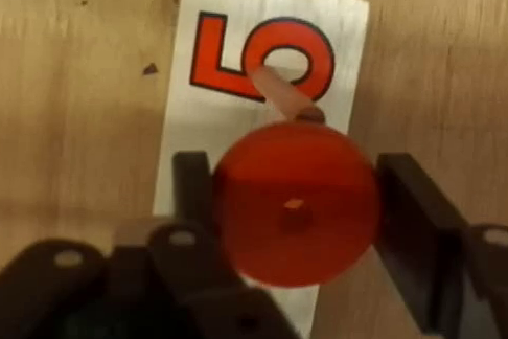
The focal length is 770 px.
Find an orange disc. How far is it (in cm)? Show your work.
Position in the image: (296, 166)
Endpoints: (296, 121), (296, 286)
Span in the image = 286 - 121 = 165 px
Real span: about 3.5 cm
Distance from the camera = focal length * real span / span in the image = 770 * 3.5 / 165 = 16.3 cm
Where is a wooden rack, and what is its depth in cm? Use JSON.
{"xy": [207, 123], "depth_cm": 23.1}
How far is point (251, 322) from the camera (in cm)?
9.7
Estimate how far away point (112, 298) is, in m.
0.12
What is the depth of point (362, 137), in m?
0.24
